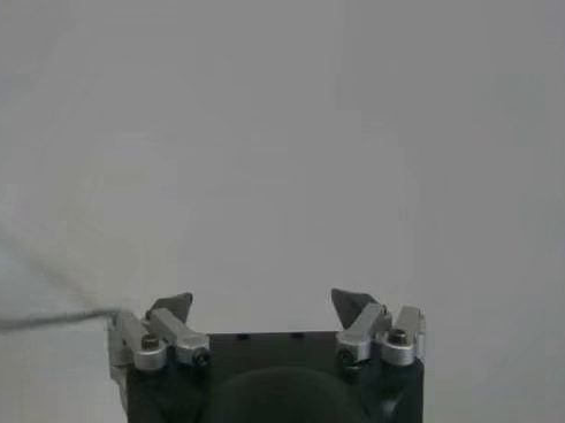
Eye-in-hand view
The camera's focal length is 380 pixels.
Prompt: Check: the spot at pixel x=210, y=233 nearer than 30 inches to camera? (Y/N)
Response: Y

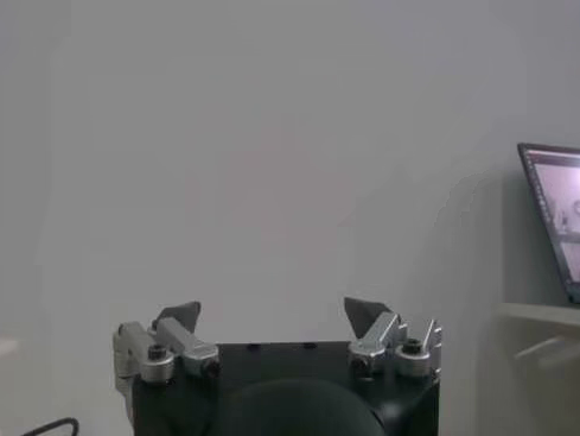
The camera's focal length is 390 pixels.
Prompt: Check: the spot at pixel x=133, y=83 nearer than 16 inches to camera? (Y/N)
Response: N

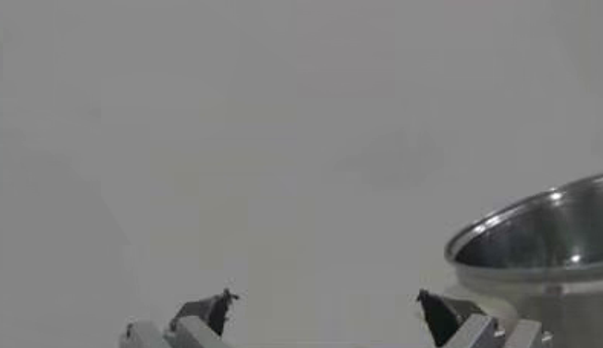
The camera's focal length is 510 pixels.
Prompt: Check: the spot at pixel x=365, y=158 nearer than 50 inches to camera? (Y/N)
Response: Y

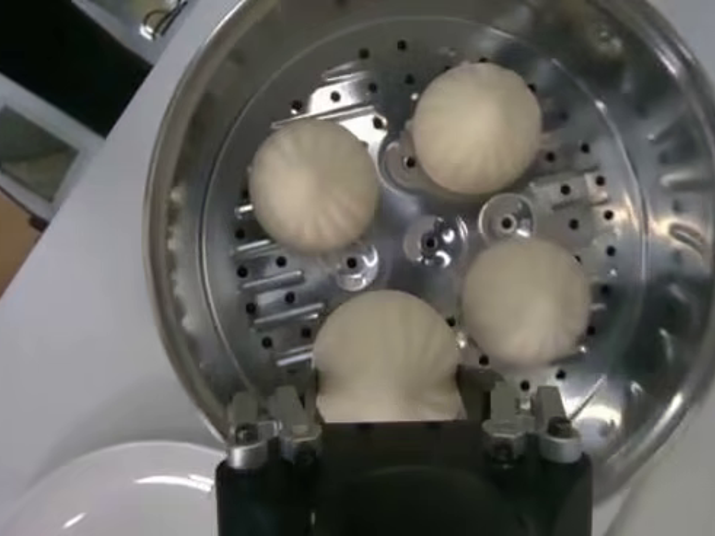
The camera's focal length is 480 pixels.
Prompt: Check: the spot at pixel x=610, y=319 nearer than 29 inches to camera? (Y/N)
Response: Y

